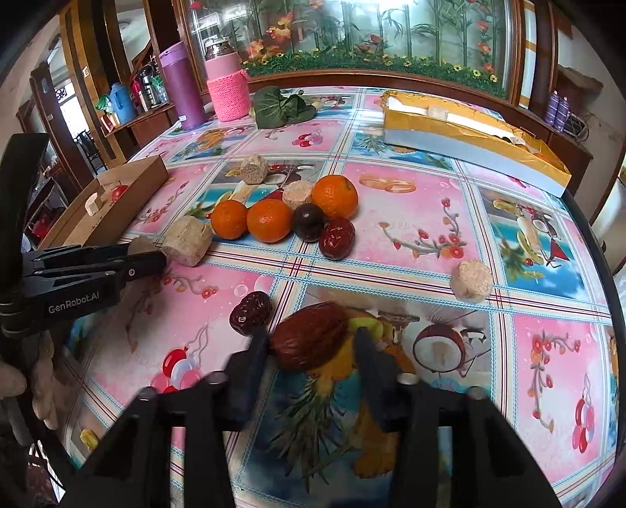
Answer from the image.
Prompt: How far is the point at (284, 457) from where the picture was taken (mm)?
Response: 90 mm.

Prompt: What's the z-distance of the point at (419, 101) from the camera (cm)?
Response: 31.8 cm.

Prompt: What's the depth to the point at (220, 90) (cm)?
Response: 33.9 cm.

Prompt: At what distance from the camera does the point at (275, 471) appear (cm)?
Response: 8.5 cm.

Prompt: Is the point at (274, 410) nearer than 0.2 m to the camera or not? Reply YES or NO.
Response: YES.

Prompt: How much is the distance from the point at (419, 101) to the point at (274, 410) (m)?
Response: 0.479 m.

